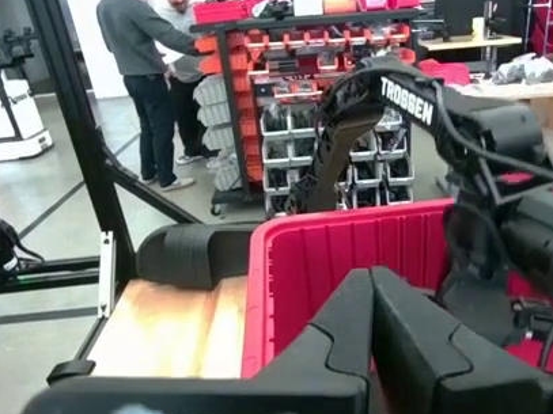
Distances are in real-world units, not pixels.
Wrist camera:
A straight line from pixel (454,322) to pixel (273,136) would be 236 centimeters long.
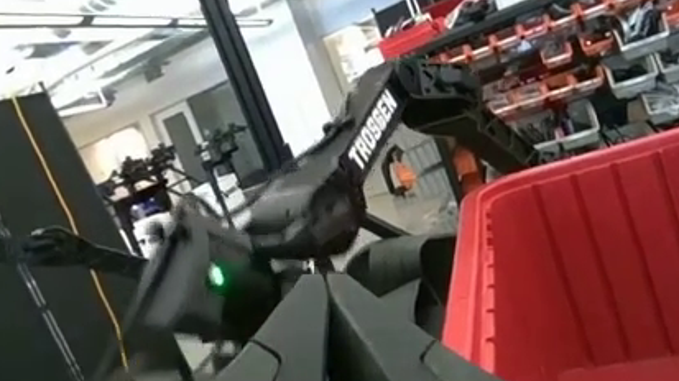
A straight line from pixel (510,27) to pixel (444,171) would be 80 centimeters long.
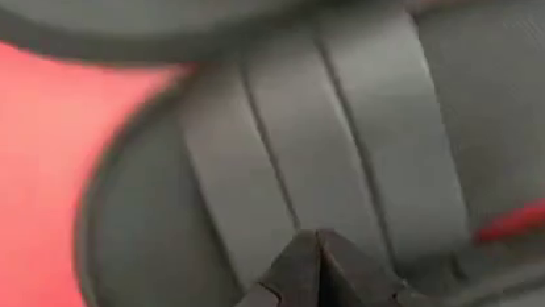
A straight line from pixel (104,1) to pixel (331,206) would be 11 centimeters long.
